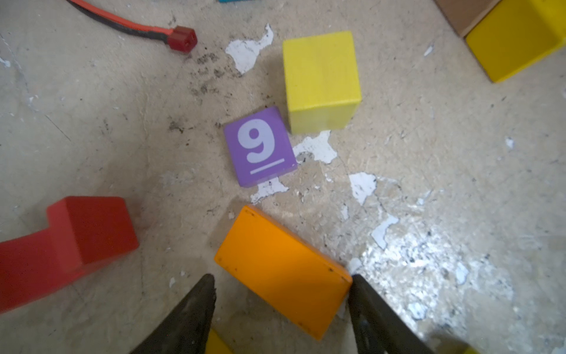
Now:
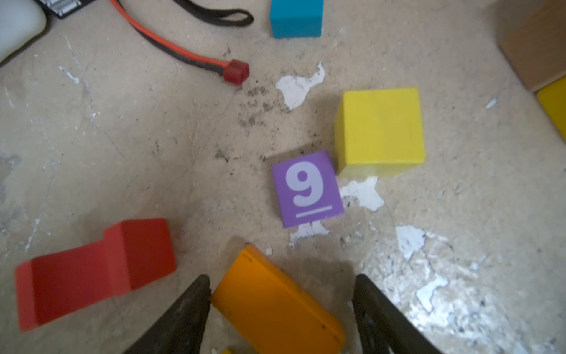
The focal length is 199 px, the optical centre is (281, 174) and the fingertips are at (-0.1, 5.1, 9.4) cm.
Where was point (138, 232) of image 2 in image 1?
[88, 209]
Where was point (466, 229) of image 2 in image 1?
[412, 169]
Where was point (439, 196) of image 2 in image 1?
[387, 142]
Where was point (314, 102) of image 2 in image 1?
[265, 64]
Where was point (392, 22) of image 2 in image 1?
out of view
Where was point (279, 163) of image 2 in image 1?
[230, 124]
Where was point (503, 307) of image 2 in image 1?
[446, 234]
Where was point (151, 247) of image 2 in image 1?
[107, 224]
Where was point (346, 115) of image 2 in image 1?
[285, 63]
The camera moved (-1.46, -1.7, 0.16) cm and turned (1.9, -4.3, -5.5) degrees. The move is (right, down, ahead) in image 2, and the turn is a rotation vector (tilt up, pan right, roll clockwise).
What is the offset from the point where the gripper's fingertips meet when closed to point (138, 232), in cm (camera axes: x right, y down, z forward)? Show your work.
Same point in image 1: (88, 209)
Lens distortion: small
Corrected for the turn = (88, 209) rotated by (-1.9, 4.3, 5.5) degrees = (112, 196)
Shift in y = 196 - 232 = -36 px
Pixels from centre = 196 - 174 = 22 px
Depth = (focal length * move down - pixels from centre * move ahead) / shift = (199 * (-1.7) - 22 * 0.16) / (-36) = (-338.3 - 3.52) / (-36) = -341.82 / (-36) = 9.5 cm
Right of the camera: about -6.8 cm
Down from the camera: about 2.6 cm
From the fingertips = (right, down, depth) - fingertips = (-6.8, 2.6, 9.5) - (-0.1, 5.1, 9.4) = (-6.7, -2.5, 0.1) cm
Would closing now pinch that exact spot? no
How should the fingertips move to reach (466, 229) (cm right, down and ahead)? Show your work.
Same point in image 1: (412, 169)
Lens distortion: small, but non-square pixels can throw off triangulation
Estimated depth: about 9.5 cm
Right of the camera = (x - centre x) * depth / focal length = (466 - 281) * 9.5 / 199 = 8.8 cm
Down from the camera = (y - centre y) * depth / focal length = (229 - 174) * 9.5 / 199 = 2.6 cm
From the fingertips = (right, down, depth) - fingertips = (8.8, 2.6, 9.5) - (-0.1, 5.1, 9.4) = (8.9, -2.5, 0.1) cm
Would closing now pinch that exact spot? no
